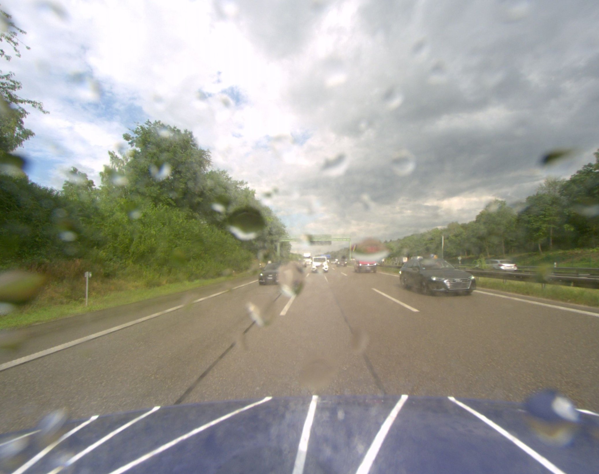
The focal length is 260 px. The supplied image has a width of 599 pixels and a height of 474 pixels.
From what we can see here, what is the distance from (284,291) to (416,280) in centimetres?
672

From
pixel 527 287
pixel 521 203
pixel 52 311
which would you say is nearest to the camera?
pixel 527 287

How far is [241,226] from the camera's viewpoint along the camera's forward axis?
45.7 metres

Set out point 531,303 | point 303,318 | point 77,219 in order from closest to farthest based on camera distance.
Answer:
1. point 303,318
2. point 531,303
3. point 77,219

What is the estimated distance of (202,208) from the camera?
114ft

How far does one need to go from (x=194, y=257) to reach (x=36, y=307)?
14006 mm

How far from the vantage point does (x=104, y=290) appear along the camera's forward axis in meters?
14.3

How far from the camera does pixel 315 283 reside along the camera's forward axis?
17907 mm

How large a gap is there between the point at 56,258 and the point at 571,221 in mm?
93336

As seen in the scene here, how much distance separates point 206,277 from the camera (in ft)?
84.7

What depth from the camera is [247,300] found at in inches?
439

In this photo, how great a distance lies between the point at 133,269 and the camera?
17487 mm

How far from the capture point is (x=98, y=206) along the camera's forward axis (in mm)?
20489

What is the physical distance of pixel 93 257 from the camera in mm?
15342

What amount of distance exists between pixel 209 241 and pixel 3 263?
58.0 ft

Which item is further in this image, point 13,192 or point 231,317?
point 13,192

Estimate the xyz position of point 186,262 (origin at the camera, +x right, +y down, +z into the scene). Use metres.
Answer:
(-9.45, 2.29, 22.92)

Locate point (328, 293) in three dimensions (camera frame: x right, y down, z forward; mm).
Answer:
(1401, 2732, 12403)

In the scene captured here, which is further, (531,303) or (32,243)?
(32,243)

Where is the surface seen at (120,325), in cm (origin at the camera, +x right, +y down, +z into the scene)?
(-509, 254, 768)

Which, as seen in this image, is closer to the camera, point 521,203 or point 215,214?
point 215,214

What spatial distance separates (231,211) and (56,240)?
94.1 feet

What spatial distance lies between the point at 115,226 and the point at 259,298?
12.3 meters
